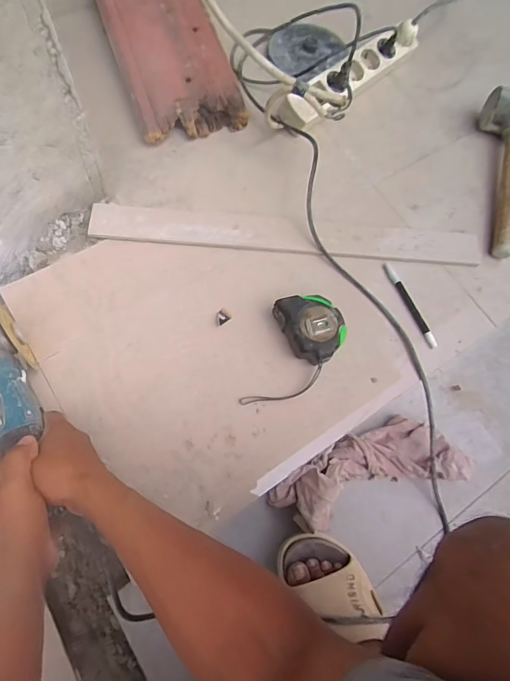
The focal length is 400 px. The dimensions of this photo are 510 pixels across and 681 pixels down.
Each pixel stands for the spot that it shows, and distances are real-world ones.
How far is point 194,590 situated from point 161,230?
46.5 centimetres

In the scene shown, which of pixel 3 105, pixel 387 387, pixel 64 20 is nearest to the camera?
pixel 3 105

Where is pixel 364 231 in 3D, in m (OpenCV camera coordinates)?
(0.167, -0.166, 0.616)

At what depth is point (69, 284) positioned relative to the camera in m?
0.556

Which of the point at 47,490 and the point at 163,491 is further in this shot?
the point at 163,491

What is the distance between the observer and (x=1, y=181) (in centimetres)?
48.9

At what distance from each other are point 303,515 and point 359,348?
0.768 ft

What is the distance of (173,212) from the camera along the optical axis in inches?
24.06

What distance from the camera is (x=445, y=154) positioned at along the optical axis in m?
0.681

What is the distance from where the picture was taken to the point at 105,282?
0.560 m

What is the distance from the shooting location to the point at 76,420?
50.3 centimetres

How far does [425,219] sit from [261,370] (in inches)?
13.87

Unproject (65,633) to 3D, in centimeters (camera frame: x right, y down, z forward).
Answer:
(-26.1, 40.5, 55.8)

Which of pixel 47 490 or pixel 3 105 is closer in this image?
pixel 47 490

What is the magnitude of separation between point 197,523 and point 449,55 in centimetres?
93.5

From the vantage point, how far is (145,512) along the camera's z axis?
0.357m

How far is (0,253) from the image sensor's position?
58.0 cm

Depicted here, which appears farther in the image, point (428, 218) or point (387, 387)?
point (428, 218)

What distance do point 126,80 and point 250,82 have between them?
202 millimetres

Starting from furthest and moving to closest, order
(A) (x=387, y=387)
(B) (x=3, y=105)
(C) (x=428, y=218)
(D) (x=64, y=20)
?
1. (D) (x=64, y=20)
2. (C) (x=428, y=218)
3. (A) (x=387, y=387)
4. (B) (x=3, y=105)

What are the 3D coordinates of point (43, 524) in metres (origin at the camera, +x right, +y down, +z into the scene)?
(-0.190, 0.165, 0.363)

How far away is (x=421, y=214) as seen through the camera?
62.9cm

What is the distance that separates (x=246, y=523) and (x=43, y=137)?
0.557 m
